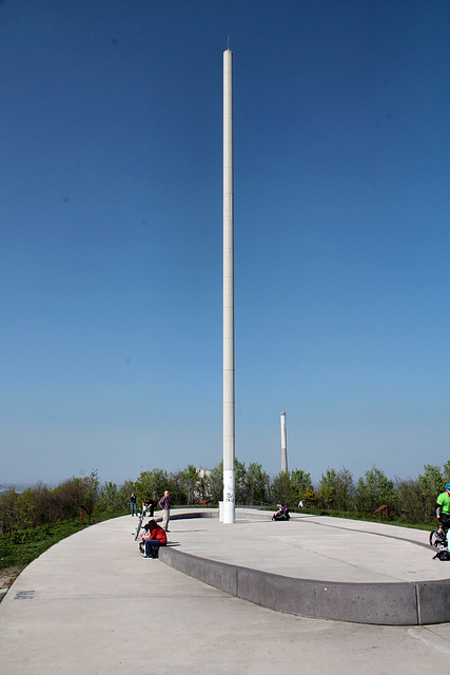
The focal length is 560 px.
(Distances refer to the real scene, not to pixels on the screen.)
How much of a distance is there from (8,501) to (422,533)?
4493 centimetres

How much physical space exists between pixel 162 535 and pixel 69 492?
3510cm

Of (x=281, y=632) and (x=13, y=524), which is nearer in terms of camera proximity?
(x=281, y=632)

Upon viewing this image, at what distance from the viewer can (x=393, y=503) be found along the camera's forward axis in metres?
45.2

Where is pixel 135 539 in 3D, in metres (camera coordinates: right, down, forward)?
(-2.85, 6.42, 17.83)

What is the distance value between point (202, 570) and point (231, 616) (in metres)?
2.74

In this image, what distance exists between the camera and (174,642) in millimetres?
6457

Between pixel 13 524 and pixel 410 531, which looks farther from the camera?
pixel 13 524

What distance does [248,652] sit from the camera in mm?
6094

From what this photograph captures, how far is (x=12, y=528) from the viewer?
48281mm

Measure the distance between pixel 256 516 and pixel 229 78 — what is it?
913 inches

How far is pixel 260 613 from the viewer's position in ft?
26.0

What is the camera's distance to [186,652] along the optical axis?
6.09 meters

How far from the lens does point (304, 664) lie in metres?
5.68

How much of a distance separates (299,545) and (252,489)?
49639mm

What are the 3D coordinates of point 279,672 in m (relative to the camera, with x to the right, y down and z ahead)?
(0.53, 3.25, 5.45)

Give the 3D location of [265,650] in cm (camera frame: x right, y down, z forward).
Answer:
(44, 344, 618)

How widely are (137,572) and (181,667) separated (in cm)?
658

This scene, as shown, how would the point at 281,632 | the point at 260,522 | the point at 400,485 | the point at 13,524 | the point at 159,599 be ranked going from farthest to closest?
the point at 13,524, the point at 400,485, the point at 260,522, the point at 159,599, the point at 281,632

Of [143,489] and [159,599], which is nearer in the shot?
[159,599]

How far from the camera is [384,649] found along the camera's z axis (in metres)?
6.24

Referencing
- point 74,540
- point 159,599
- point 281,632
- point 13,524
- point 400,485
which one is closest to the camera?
point 281,632

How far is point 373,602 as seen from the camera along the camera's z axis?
727 centimetres
